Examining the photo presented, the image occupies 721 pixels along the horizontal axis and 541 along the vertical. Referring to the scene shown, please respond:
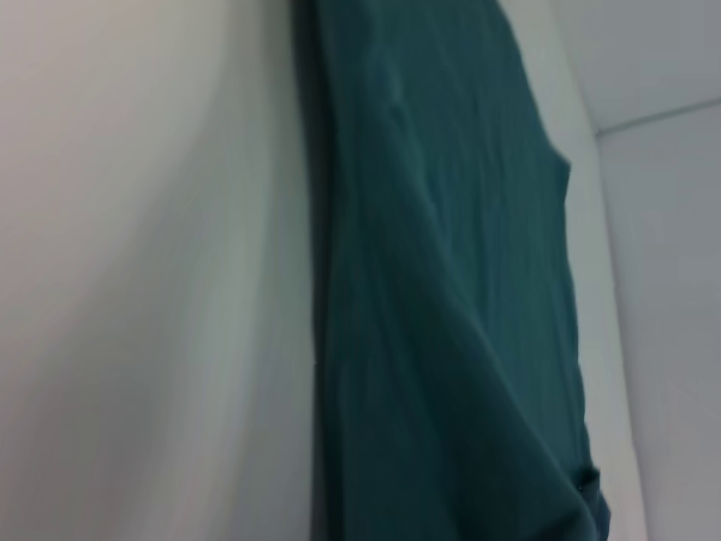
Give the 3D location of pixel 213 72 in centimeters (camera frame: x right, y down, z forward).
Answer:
(-4.6, -6.2, 23.2)

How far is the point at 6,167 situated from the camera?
15.4 cm

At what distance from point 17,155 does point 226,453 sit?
3.71 inches

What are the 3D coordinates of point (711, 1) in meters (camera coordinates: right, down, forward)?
(0.498, -0.382, 1.050)

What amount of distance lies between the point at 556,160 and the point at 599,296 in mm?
237

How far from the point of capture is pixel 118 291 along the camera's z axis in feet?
0.575

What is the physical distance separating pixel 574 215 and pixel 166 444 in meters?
0.776

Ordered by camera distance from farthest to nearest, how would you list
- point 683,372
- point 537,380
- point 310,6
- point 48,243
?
point 683,372 > point 537,380 > point 310,6 > point 48,243

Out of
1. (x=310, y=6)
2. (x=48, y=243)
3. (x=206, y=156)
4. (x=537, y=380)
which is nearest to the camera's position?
(x=48, y=243)

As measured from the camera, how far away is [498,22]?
25.44 inches

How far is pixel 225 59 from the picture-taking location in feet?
0.787

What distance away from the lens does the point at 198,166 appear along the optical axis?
0.215 meters

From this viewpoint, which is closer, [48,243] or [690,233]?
[48,243]

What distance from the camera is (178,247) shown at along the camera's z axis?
199 mm

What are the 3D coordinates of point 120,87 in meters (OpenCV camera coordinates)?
(-0.062, -0.048, 0.191)

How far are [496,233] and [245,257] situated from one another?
30.6 cm

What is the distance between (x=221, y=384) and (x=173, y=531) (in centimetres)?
4.1

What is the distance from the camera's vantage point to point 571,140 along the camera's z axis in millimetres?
1005

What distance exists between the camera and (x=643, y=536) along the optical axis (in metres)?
0.872

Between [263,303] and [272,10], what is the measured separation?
11.8 cm

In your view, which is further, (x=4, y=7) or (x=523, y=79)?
(x=523, y=79)

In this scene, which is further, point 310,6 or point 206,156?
point 310,6

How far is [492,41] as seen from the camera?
61.4 cm
